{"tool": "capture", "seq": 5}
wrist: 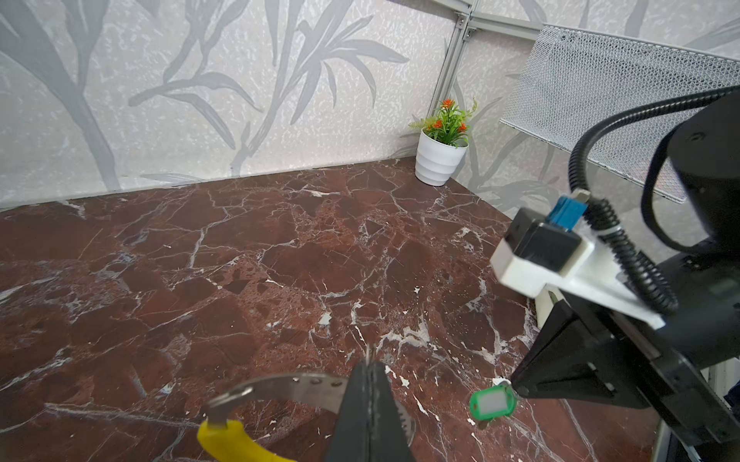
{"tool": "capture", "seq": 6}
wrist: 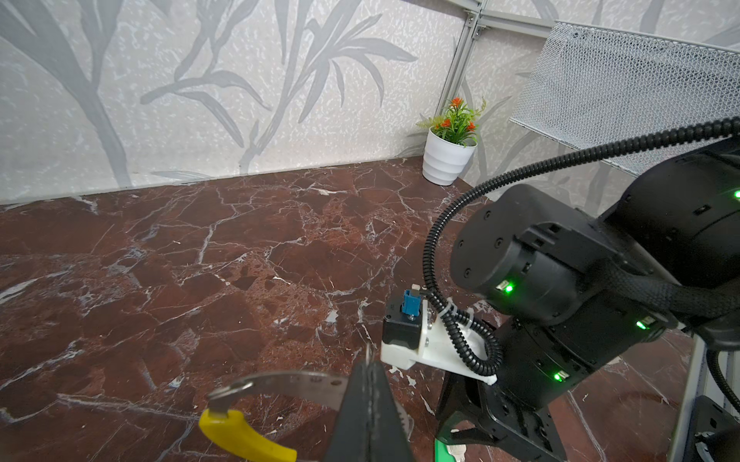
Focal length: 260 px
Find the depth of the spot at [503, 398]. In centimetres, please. 19.2cm.
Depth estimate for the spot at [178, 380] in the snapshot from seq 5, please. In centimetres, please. I'd estimate 26.5cm.
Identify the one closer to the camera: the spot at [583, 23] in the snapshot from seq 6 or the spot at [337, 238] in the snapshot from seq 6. Pretty sure it's the spot at [337, 238] in the snapshot from seq 6.
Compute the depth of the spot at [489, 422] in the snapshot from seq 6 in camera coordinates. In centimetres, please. It's roughly 17.5cm from the lens.
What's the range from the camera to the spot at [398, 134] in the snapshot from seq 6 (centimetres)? Looks like 81.1cm.
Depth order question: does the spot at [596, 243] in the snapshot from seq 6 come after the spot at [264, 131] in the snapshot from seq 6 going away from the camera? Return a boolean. false
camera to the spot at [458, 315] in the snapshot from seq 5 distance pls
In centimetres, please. 40.5cm, roughly.
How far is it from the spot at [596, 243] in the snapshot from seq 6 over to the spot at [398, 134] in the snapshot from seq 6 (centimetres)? Around 73.7cm.
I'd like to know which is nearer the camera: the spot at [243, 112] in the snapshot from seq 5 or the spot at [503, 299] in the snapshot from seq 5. The spot at [503, 299] in the snapshot from seq 5 is closer to the camera.
